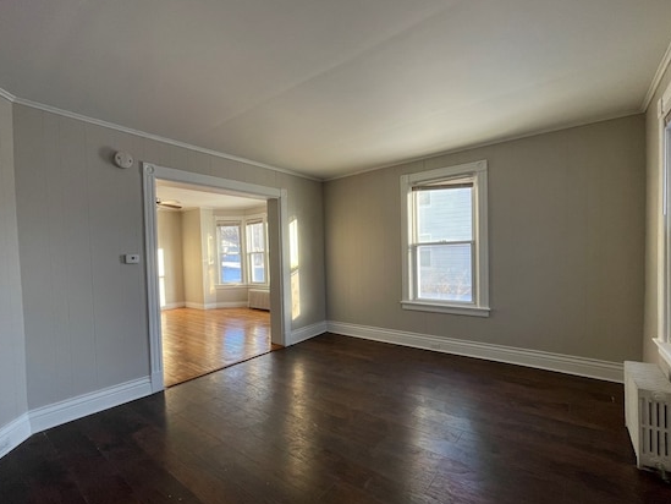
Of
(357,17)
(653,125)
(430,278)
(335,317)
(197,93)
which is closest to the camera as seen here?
(357,17)

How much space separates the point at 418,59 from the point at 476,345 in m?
3.18

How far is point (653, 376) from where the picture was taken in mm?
2162

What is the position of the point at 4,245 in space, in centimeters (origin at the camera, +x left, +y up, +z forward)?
(230, 4, 217)

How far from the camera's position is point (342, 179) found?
5151 millimetres

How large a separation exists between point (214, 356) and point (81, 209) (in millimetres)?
2337

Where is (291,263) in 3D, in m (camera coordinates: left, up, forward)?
(0.65, -0.18, 4.79)

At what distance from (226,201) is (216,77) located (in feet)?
17.0

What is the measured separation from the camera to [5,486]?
175 centimetres

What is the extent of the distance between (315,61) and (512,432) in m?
2.79

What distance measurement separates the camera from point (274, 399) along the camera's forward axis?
2898mm

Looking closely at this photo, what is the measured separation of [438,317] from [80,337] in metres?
3.81

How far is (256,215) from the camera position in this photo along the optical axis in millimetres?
8055

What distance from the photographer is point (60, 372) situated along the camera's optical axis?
2.47m

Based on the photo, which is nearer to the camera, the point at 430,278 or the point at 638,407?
the point at 638,407

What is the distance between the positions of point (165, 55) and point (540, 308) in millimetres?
3972

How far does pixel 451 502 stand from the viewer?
1.70 m

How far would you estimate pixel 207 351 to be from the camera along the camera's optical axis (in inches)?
172

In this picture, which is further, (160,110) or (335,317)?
(335,317)

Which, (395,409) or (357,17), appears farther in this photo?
(395,409)

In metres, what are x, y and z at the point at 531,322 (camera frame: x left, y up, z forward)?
(-2.07, -0.76, 3.69)

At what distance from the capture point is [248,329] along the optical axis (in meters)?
5.69

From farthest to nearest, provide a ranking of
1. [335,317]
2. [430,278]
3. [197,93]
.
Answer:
1. [335,317]
2. [430,278]
3. [197,93]
